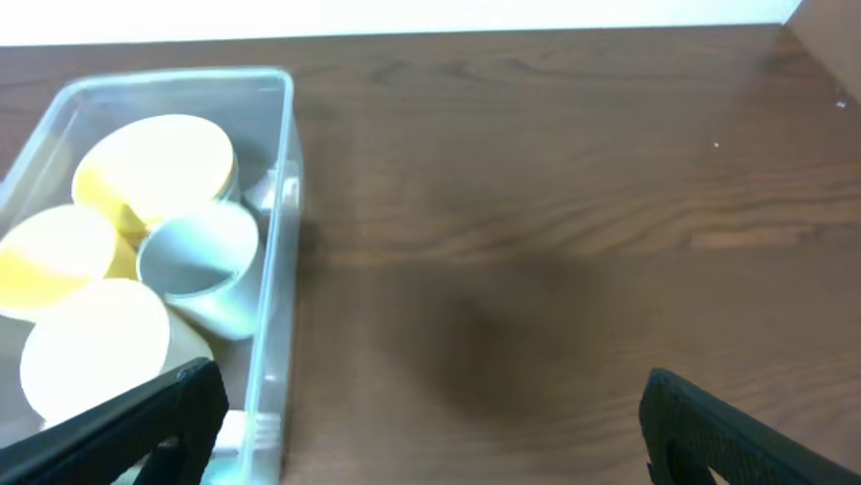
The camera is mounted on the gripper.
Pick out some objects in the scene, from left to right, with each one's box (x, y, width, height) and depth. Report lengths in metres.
1. clear plastic bin: [0, 67, 303, 418], 0.373 m
2. yellow cup: [0, 205, 137, 117], 0.280 m
3. white cup: [20, 279, 193, 145], 0.236 m
4. yellow cup: [71, 115, 167, 132], 0.363 m
5. white cup: [137, 202, 128, 139], 0.329 m

